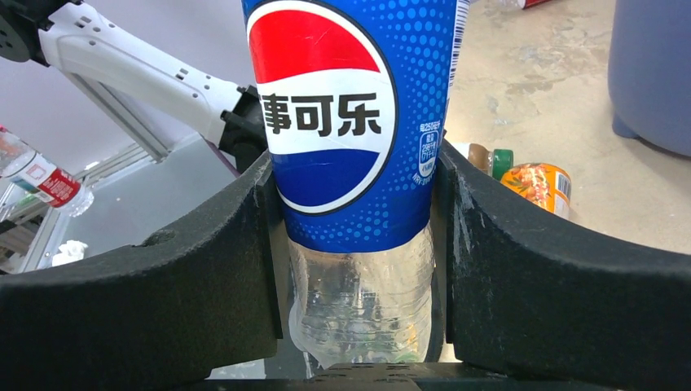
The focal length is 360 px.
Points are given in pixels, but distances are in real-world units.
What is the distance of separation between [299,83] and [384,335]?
94 mm

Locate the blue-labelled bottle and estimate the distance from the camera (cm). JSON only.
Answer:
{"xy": [342, 122], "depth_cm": 11.0}

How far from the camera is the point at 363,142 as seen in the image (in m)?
0.11

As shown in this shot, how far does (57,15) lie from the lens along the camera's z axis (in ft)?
1.19

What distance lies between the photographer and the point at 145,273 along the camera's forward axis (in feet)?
0.21

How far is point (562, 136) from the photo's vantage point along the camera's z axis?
0.50 meters

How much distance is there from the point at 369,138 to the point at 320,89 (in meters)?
0.02

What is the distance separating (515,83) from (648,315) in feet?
2.21

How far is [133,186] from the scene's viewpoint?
0.77m

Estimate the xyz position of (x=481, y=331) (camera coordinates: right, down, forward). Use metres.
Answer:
(0.033, 0.033, 0.089)

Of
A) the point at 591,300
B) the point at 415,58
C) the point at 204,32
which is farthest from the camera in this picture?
the point at 204,32

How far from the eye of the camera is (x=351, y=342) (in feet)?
0.44

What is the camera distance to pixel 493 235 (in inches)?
3.12

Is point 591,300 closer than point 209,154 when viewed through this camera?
Yes

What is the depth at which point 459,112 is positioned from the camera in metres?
0.62

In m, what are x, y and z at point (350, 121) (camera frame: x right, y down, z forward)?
(0.000, -0.024, 0.110)

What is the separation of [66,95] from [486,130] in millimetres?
821

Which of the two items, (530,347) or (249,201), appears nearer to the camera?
(530,347)
